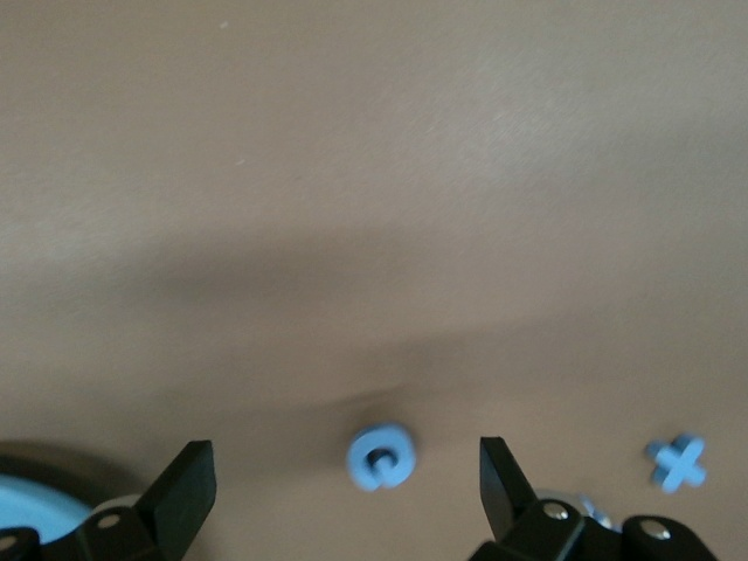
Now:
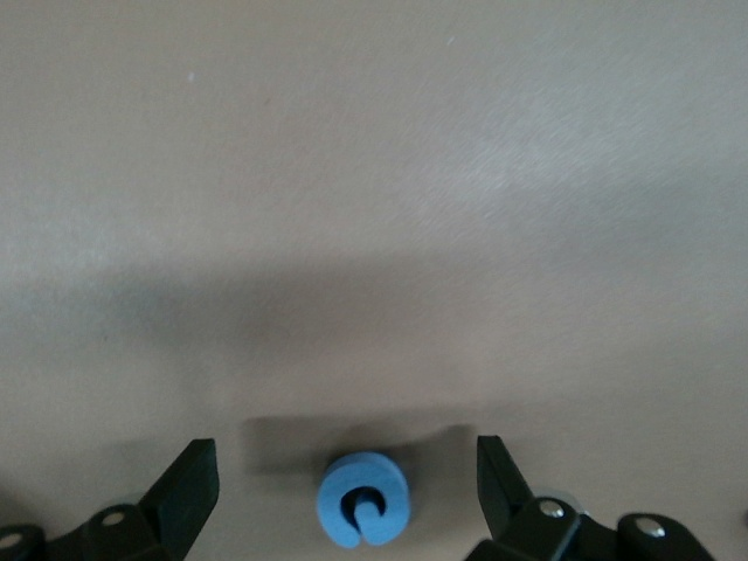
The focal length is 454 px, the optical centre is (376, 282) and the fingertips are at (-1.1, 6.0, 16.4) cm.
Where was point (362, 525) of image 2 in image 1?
[380, 474]
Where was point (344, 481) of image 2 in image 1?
[367, 445]
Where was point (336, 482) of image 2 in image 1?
[360, 446]
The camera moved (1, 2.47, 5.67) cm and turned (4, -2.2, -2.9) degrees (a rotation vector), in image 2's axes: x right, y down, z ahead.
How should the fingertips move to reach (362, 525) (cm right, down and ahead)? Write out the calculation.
Match in image 1: (380, 474)
Lens distortion: small
With the camera's turn undone = (380, 474) rotated by (-4, 2.2, 2.9) degrees = (387, 513)
Parallax in x = 387 - 362 = 25 px
Pixels from centre = 387 - 376 = 11 px
Depth = (focal length × move right - pixels from centre × move ahead) / parallax = (454 × 1 - 11 × 5.67) / 25 = (454 - 62.37) / 25 = 391.63 / 25 = 15.7 cm
Right of the camera = (x - centre x) × depth / focal length = (362 - 376) × 15.7 / 454 = -0.5 cm
Down from the camera = (y - centre y) × depth / focal length = (525 - 282) × 15.7 / 454 = 8.4 cm
From the fingertips = (right, down, depth) - fingertips = (-0.5, 8.4, 15.7) - (-1.1, 6.0, 16.4) = (0.6, 2.4, -0.7) cm
Between the fingers? no
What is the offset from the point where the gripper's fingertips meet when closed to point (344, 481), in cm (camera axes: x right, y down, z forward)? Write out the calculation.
Match in image 1: (367, 445)
Lens distortion: small
With the camera's turn undone = (367, 445) rotated by (-4, 2.2, 2.9) degrees = (375, 481)
Parallax in x = 375 - 344 = 31 px
Pixels from centre = 375 - 376 = -1 px
Depth = (focal length × move right - pixels from centre × move ahead) / parallax = (454 × 1 - (-1) × 5.67) / 31 = (454 - (-5.67)) / 31 = 459.67 / 31 = 14.8 cm
Right of the camera = (x - centre x) × depth / focal length = (344 - 376) × 14.8 / 454 = -1.0 cm
Down from the camera = (y - centre y) × depth / focal length = (481 - 282) × 14.8 / 454 = 6.5 cm
From the fingertips = (right, down, depth) - fingertips = (-1.0, 6.5, 14.8) - (-1.1, 6.0, 16.4) = (0.1, 0.5, -1.6) cm
Between the fingers? yes
